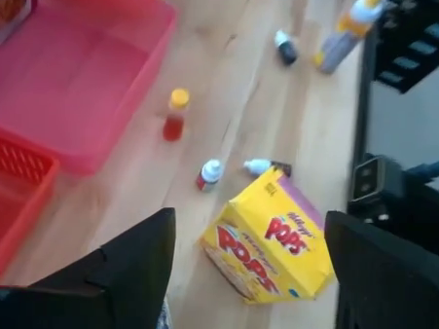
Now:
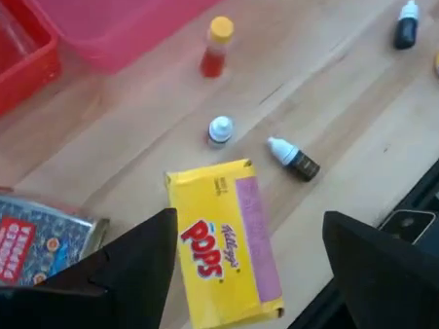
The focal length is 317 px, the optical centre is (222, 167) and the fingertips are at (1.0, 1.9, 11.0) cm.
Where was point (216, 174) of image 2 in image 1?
[262, 184]
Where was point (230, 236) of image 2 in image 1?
[296, 218]
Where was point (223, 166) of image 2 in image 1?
[261, 178]
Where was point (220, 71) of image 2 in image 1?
[181, 132]
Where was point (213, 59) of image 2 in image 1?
[176, 124]
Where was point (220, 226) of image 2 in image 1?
[286, 215]
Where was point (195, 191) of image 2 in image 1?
[257, 201]
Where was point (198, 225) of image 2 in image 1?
[272, 222]
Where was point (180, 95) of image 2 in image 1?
[161, 164]
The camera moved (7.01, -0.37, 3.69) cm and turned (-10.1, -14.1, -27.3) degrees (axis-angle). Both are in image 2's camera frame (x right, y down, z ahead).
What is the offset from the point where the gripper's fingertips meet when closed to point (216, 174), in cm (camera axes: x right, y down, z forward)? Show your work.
Same point in image 1: (262, 184)
Lens distortion: small
Without the rotation = (262, 184) rotated by (10.1, 14.1, 27.3) degrees = (343, 166)
Shift in x = 343 - 216 = 127 px
Pixels from centre = 343 - 222 = 121 px
Depth = (focal length * move right - pixels from centre * move ahead) / shift = (317 * 7.01 - 121 * 3.69) / 127 = (2222.17 - 446.49) / 127 = 1775.68 / 127 = 14.0 cm
Right of the camera = (x - centre x) * depth / focal length = (216 - 222) * 14.0 / 317 = -0.3 cm
Down from the camera = (y - centre y) * depth / focal length = (174 - 167) * 14.0 / 317 = 0.3 cm
Offset = (right, down, depth) - fingertips = (-0.3, 0.3, 14.0) - (1.0, 1.9, 11.0) = (-1.3, -1.6, 3.0) cm
Is that point where the fingertips would close? no
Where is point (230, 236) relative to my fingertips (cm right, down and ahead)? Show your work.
Same point in image 1: (296, 218)
Lens distortion: small
Without the rotation = (296, 218) rotated by (10.1, 14.1, 27.3) degrees = (358, 214)
Shift in x = 358 - 230 = 128 px
Pixels from centre = 358 - 222 = 136 px
Depth = (focal length * move right - pixels from centre * move ahead) / shift = (317 * 7.01 - 136 * 3.69) / 128 = (2222.17 - 501.84) / 128 = 1720.33 / 128 = 13.4 cm
Right of the camera = (x - centre x) * depth / focal length = (230 - 222) * 13.4 / 317 = 0.3 cm
Down from the camera = (y - centre y) * depth / focal length = (236 - 167) * 13.4 / 317 = 2.9 cm
Offset = (right, down, depth) - fingertips = (0.3, 2.9, 13.4) - (1.0, 1.9, 11.0) = (-0.7, 1.0, 2.4) cm
Is that point where the fingertips would close? no
